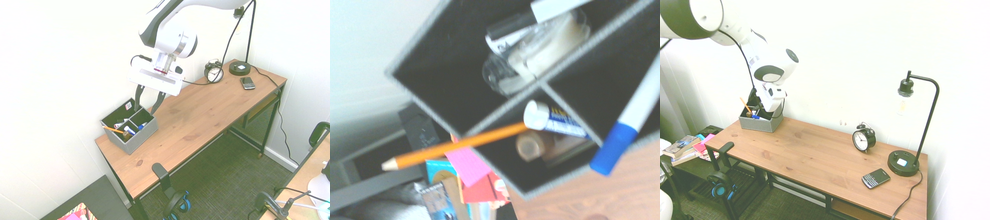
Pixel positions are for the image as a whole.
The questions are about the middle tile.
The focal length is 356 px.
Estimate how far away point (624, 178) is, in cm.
30.4
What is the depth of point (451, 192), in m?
0.782
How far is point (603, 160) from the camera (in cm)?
20.6
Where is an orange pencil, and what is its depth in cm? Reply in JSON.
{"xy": [456, 144], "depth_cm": 23.9}
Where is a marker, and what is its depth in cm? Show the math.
Location: (650, 97)
Opposite edges: (637, 88), (657, 101)
Apparent size = sqrt((657 - 637)**2 + (101 - 88)**2) = 24 px
Real size ~ 1.3 cm
Distance = focal length * real size / apparent size = 356 * 1.3 / 24 = 19.3 cm
